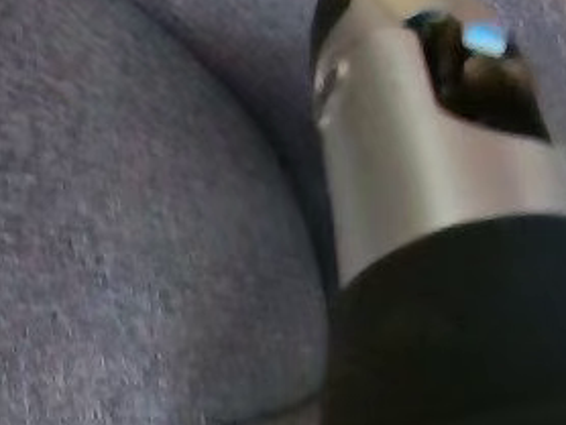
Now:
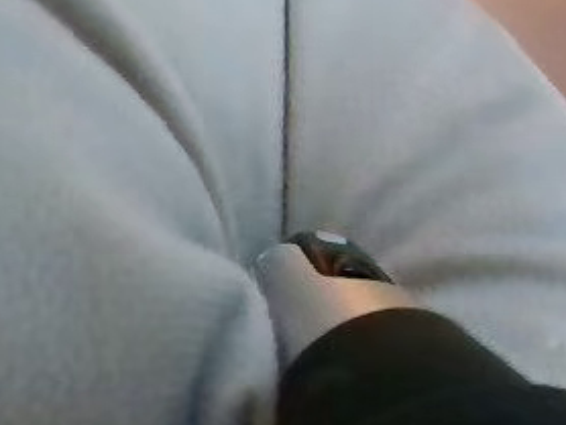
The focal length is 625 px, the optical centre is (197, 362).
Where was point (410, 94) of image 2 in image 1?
out of view
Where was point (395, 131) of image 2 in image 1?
out of view
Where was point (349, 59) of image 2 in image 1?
out of view
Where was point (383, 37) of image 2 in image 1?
out of view
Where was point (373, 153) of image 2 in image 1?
out of view
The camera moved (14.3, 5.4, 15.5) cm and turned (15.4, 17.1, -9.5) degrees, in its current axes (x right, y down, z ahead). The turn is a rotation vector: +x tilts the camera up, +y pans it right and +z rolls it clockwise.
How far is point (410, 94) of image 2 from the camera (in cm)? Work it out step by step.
Same point in image 1: out of view, so can't triangulate
Depth ≈ 10.7 cm
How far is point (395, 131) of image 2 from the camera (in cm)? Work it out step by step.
Same point in image 1: out of view, so can't triangulate
Depth ≈ 10.5 cm
